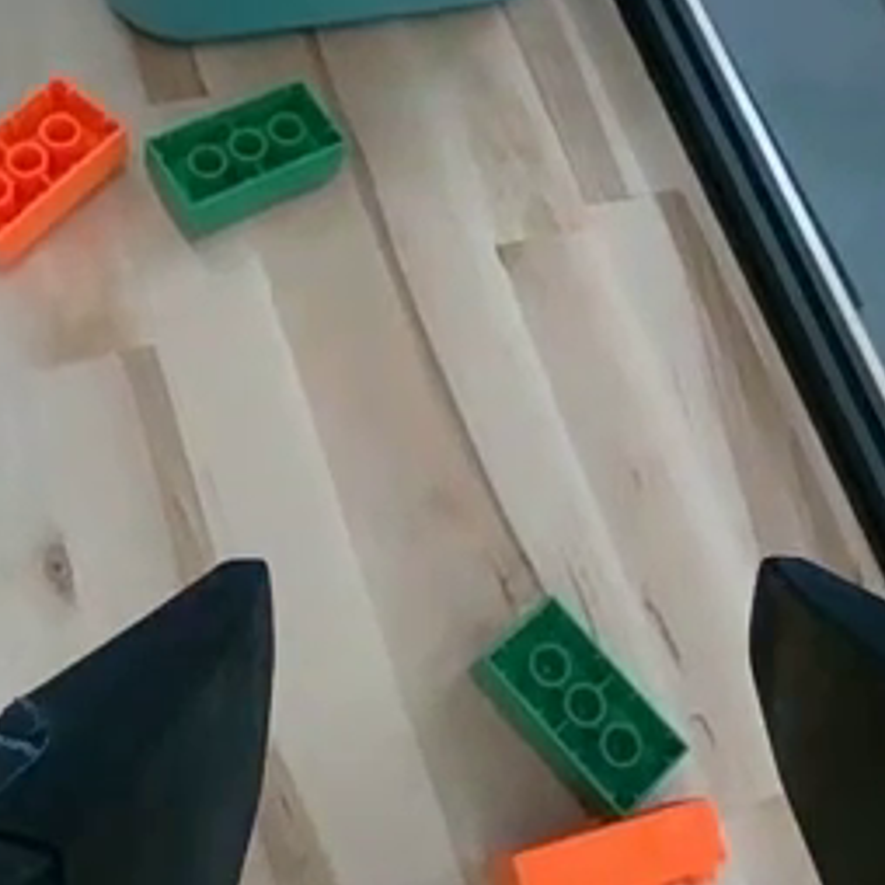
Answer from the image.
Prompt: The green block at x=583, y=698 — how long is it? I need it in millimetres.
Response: It comes to about 66 millimetres.

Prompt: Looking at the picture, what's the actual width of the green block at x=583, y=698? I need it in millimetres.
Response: It's about 37 millimetres across.

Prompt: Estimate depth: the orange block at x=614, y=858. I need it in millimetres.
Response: 324 millimetres from the camera.

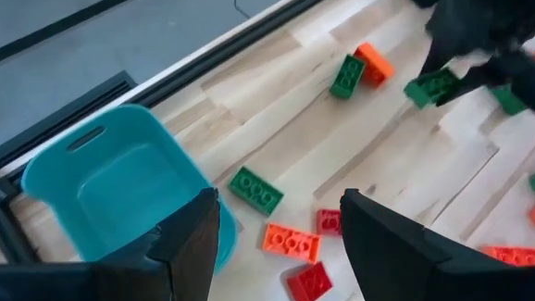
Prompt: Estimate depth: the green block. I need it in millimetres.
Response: 342 millimetres from the camera.

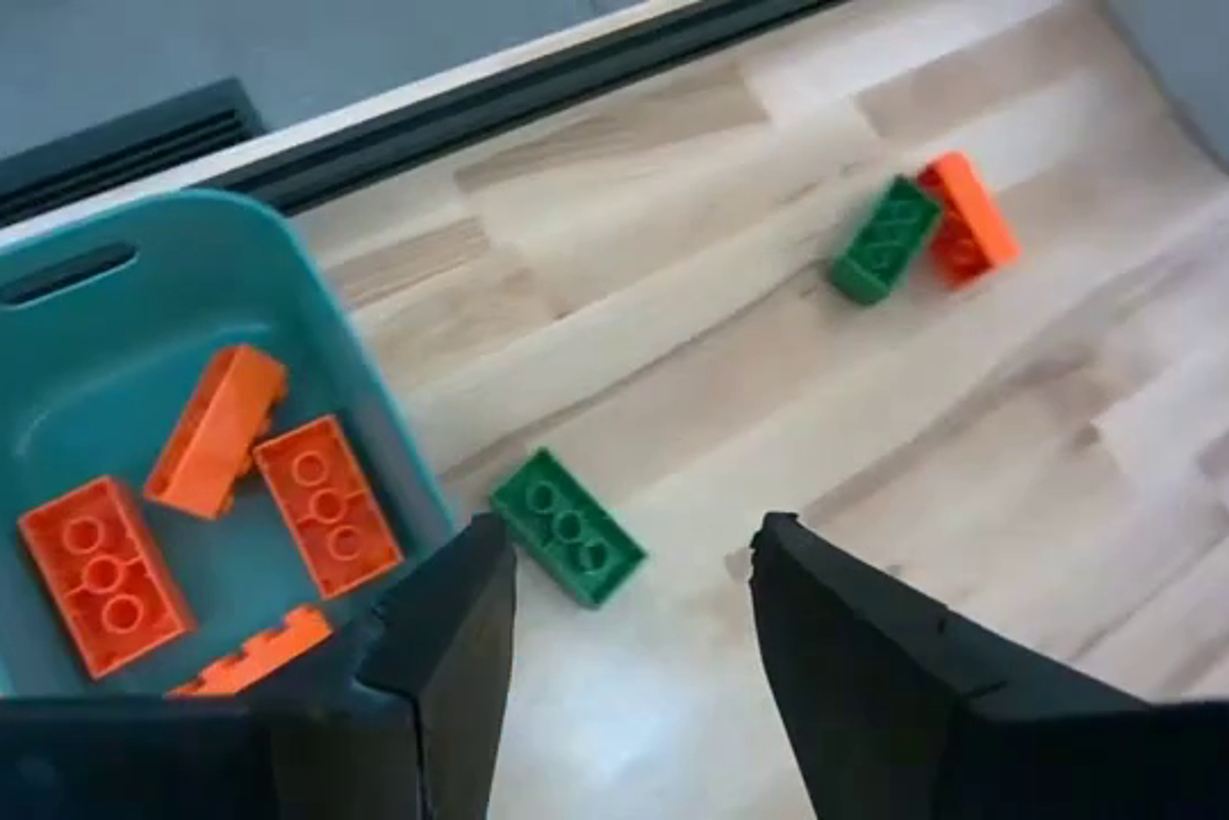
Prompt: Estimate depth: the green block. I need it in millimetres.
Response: 303 millimetres from the camera.

